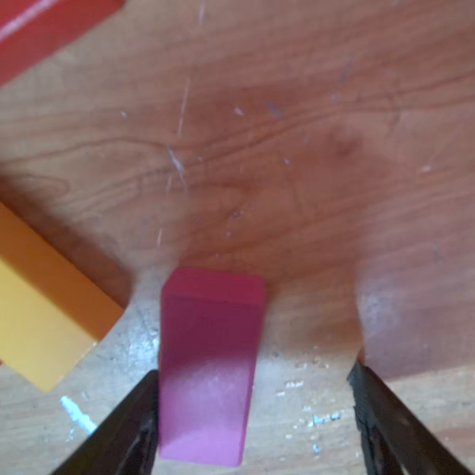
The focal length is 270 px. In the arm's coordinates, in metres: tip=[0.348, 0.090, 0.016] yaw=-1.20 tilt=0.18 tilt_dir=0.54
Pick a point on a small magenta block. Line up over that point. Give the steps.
Small magenta block: at (209, 361)
Spot straight below the gripper: (261, 373)
Gap right in the picture ~ -0.015 m
Gap up in the picture ~ 0.019 m
Picture right, in the arm's axes = (cos(yaw), sin(yaw)) = (cos(-1.20), sin(-1.20)) = (0.362, -0.932)
Picture up, in the arm's axes = (-sin(yaw), cos(yaw)) = (0.932, 0.362)
Move = gap right * picture right + gap up * picture up = -0.015 * (0.362, -0.932) + 0.019 * (0.932, 0.362) = (0.012, 0.021) m
New position = tip + move = (0.348, 0.090) + (0.012, 0.021) = (0.360, 0.111) m
Distance to move = sqrt(0.012**2 + 0.021**2) = 0.024 m
Lined up before the move (within 0.02 m)? 0.024 >= 0.02, so no
